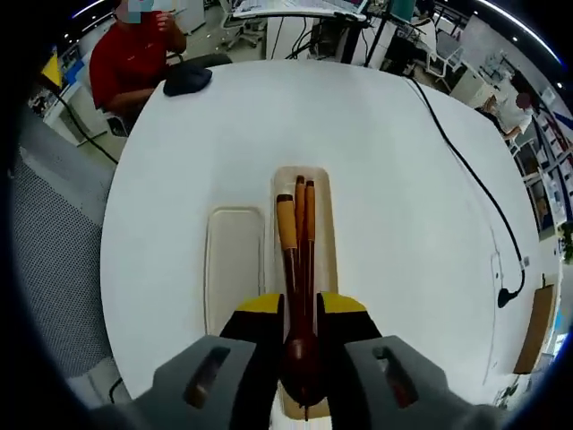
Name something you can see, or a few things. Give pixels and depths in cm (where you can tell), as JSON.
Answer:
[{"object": "cutlery case", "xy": [329, 223], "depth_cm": 15.7}, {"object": "black cable", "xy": [466, 160]}, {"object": "tan-handled utensil", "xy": [286, 223]}, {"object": "dark spoon", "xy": [301, 355]}, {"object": "lid", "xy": [232, 269], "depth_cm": 15.5}, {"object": "white table", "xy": [180, 179], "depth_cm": 18.3}]

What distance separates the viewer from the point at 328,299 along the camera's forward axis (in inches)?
3.67

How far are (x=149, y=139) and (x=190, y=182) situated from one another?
12.7cm

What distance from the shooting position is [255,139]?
208 millimetres

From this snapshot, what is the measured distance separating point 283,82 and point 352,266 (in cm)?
28.6

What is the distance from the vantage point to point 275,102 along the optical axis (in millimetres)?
236

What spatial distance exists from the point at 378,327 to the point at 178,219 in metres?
0.225

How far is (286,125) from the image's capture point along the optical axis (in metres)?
0.220

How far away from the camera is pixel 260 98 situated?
23.8cm

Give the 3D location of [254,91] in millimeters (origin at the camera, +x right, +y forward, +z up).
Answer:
(-62, 244, 182)

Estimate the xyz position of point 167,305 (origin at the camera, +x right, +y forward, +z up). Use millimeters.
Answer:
(-123, 135, -92)

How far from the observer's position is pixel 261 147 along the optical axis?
0.204 meters

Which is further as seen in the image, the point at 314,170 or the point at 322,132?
the point at 322,132

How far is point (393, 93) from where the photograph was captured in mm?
286

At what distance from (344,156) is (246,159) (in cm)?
11.1

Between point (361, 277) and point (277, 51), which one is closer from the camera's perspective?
point (361, 277)

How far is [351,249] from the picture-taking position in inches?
6.72
